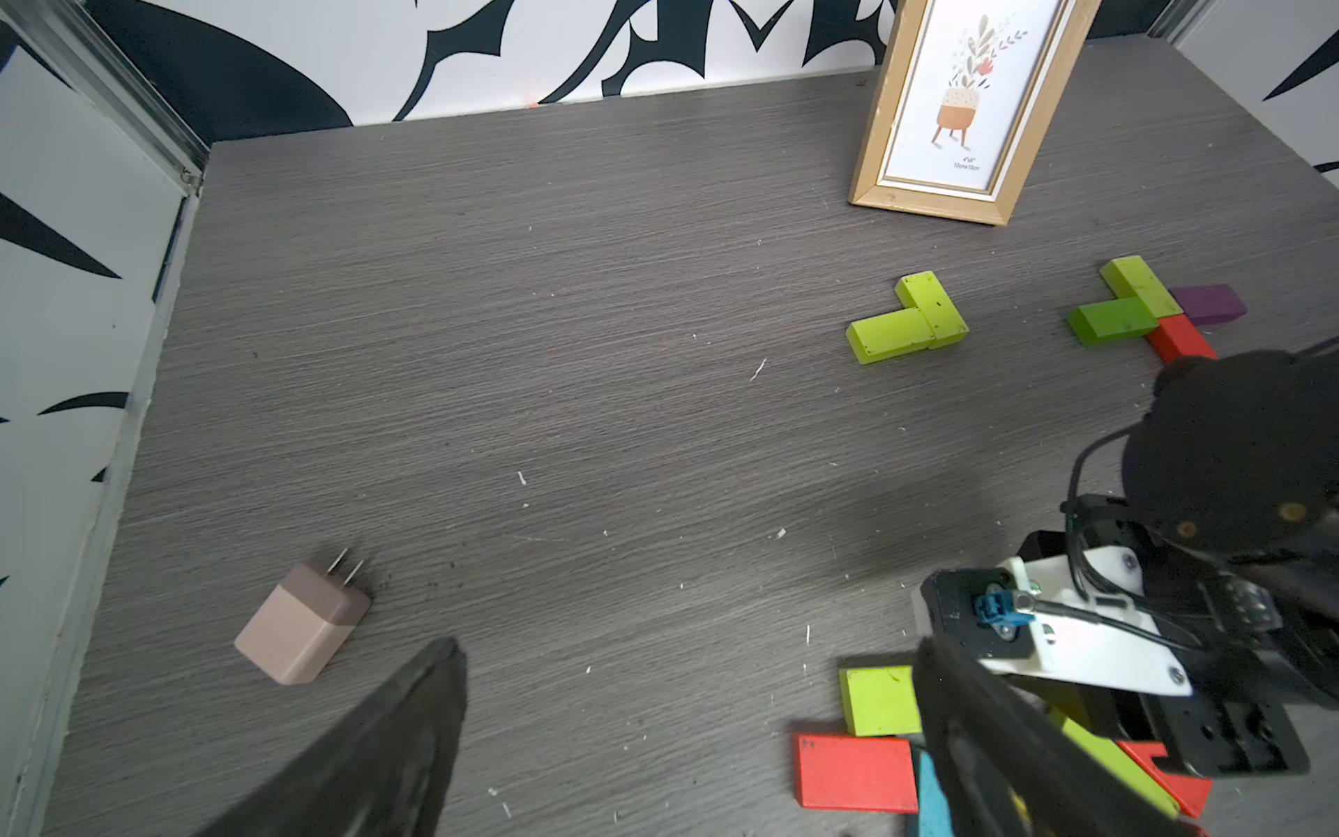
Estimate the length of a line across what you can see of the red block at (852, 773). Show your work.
Actual span ≈ 5.9 cm
Edges: (796, 771), (913, 776)
Span in pixels = √((913 - 796)² + (776 - 771)²) = 117 px
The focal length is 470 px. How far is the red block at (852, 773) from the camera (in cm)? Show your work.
Depth = focal length × actual span / span in pixels = 470 × 5.9 / 117 = 23.7 cm
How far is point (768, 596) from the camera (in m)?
0.287
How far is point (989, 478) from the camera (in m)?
0.326
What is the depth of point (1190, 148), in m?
0.497
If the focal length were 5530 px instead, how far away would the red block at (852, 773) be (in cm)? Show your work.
Depth = focal length × actual span / span in pixels = 5530 × 5.9 / 117 = 278.9 cm
